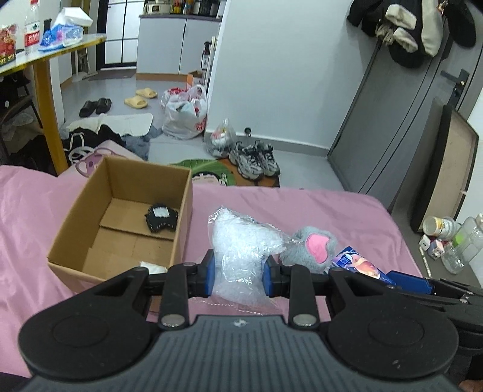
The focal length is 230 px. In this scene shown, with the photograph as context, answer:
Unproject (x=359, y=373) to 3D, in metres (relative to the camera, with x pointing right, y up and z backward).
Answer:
(0.029, -0.041, -0.036)

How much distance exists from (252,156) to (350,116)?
76.6 centimetres

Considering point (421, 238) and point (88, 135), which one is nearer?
point (421, 238)

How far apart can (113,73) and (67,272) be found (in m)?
2.865

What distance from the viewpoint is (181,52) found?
1872mm

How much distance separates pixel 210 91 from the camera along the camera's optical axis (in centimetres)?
120.2

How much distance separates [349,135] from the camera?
1.325 m

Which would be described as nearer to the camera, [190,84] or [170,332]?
[170,332]

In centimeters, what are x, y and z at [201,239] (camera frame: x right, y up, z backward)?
(-6.1, -6.3, -36.1)

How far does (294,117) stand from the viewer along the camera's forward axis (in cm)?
133.7

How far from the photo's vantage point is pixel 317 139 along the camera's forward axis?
1.475m

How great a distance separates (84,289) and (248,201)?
1.072ft

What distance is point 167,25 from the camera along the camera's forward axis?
1621mm

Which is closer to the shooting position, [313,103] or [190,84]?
[313,103]

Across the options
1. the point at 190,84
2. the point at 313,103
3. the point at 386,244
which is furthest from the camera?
the point at 190,84

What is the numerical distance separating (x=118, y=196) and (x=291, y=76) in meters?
1.173

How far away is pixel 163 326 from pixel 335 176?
1.552m

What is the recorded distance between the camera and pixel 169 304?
6.9cm

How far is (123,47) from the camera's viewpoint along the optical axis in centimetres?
204.0

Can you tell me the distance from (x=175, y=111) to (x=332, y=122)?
40.10 inches

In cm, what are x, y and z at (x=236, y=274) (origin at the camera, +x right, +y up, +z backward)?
(-0.1, -4.4, -13.0)

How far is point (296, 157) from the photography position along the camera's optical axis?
1.482 meters

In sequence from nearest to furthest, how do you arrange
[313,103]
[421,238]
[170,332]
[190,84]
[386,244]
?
[170,332] < [386,244] < [421,238] < [313,103] < [190,84]
